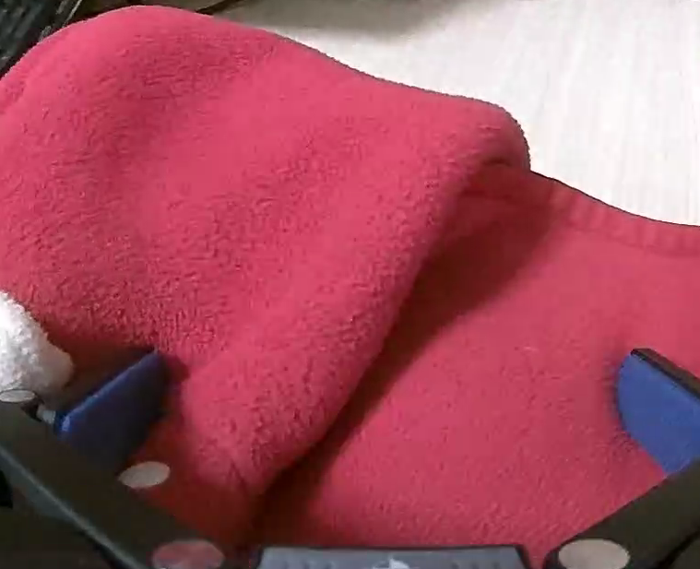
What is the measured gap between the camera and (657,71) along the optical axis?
28.8 cm

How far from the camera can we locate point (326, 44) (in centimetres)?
35.4

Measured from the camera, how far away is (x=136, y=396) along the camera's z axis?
116mm

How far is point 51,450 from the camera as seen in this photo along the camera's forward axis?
0.08 m

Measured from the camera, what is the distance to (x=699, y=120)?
0.837 feet

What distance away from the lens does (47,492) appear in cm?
7.1

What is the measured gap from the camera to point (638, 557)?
58 mm

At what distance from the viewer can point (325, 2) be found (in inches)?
15.77
